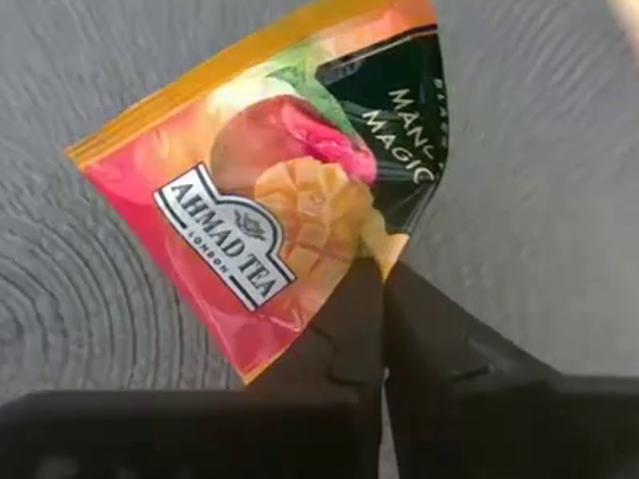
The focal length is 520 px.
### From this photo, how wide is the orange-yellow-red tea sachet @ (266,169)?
About 2.6 in.

